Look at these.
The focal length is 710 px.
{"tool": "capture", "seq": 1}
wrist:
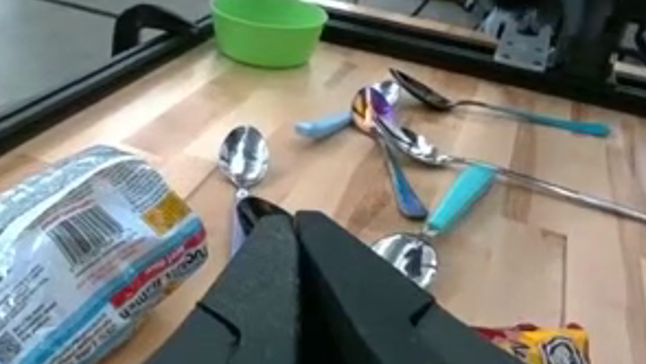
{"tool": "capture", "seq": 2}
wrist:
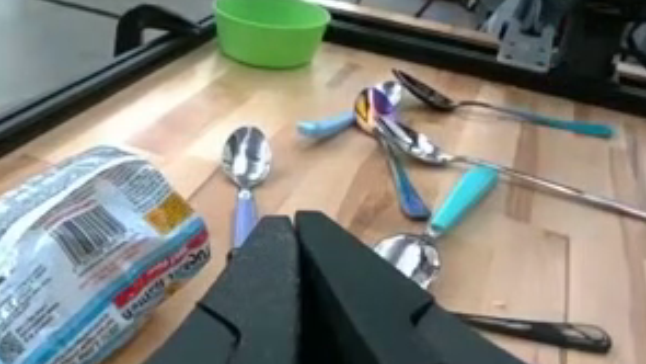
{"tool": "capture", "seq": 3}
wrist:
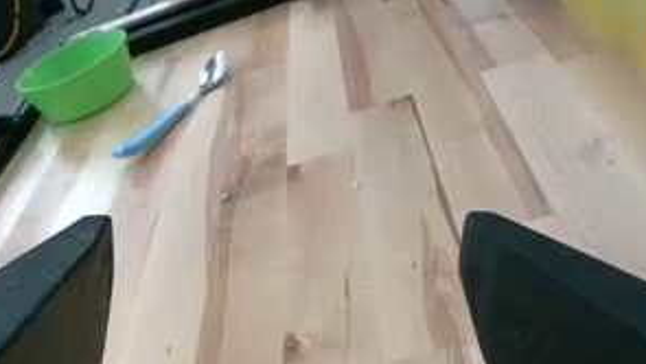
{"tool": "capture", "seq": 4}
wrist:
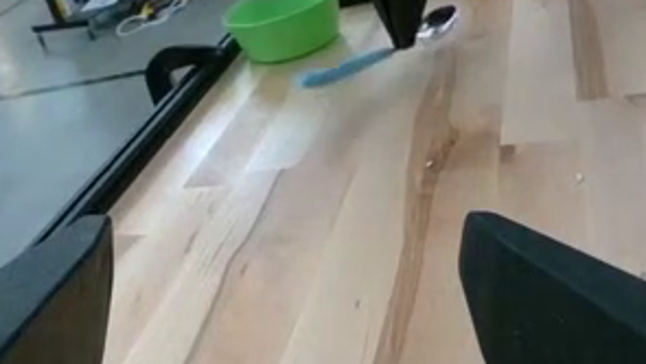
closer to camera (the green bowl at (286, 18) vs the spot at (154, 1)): green bowl at (286, 18)
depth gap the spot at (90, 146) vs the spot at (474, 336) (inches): 104.9
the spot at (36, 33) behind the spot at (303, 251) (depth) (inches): 170.4
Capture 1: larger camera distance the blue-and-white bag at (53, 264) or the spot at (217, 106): spot at (217, 106)
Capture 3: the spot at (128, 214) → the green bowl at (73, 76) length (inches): 9.1
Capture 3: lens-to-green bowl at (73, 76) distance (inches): 25.5
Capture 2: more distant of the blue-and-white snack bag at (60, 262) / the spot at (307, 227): blue-and-white snack bag at (60, 262)
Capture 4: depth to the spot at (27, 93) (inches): 151.1
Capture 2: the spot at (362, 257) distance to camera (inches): 3.6
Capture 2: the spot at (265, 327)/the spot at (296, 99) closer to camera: spot at (265, 327)
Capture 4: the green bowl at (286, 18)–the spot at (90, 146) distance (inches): 99.2
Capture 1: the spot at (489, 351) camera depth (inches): 2.7
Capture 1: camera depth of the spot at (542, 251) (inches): 18.7
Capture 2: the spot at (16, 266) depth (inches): 11.4
